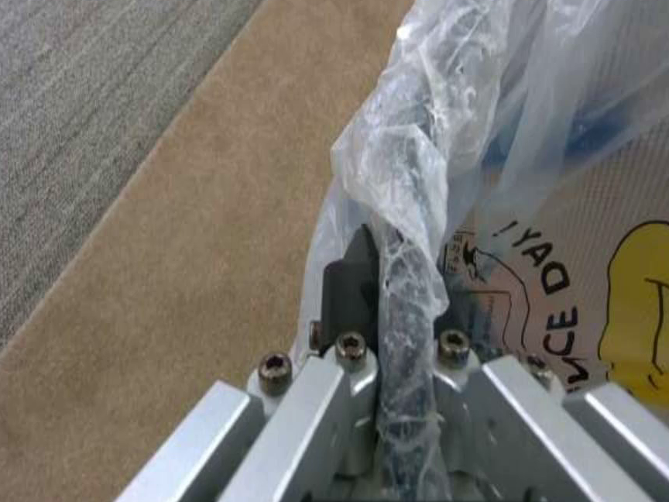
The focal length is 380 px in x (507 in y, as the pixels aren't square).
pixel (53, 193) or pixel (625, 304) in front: Pixel (625, 304)
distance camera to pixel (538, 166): 0.210 m
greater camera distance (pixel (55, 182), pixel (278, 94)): Pixel (278, 94)
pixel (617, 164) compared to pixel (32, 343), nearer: Pixel (617, 164)
